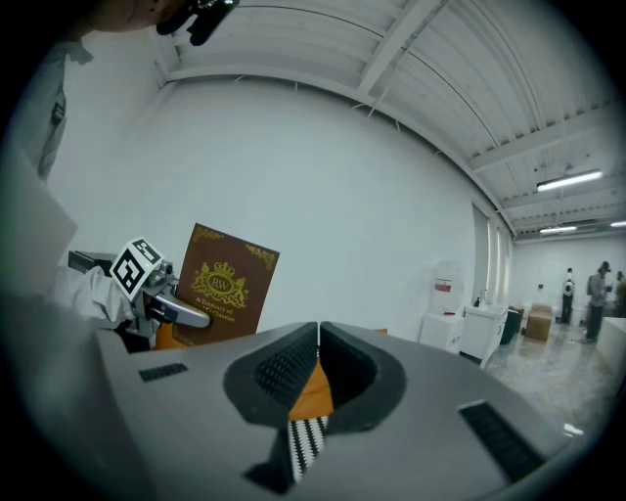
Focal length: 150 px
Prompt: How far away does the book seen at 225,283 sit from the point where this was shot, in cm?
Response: 21.5 cm

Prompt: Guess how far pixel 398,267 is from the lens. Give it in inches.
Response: 41.8 in

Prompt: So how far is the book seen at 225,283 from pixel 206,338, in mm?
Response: 108 mm

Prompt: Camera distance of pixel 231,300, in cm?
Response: 21.6 cm

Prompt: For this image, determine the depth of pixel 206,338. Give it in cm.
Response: 19.8 cm

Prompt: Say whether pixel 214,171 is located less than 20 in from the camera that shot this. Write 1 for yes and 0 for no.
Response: 0

